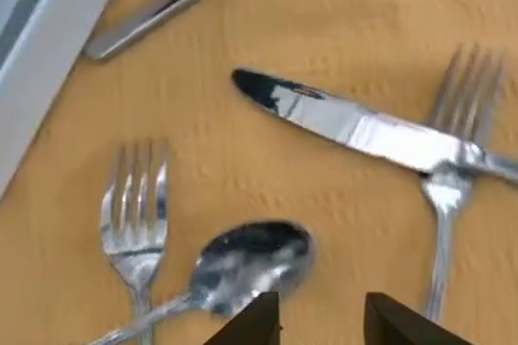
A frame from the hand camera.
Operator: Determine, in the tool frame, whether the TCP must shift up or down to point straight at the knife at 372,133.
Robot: up
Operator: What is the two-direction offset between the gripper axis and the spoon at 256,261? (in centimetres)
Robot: 1.9 left; 2.2 down
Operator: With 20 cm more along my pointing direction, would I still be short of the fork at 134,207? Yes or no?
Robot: no
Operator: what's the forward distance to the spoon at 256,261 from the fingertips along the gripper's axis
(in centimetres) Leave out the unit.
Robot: 8.4
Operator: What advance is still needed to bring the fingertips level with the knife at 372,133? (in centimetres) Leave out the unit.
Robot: 12.0
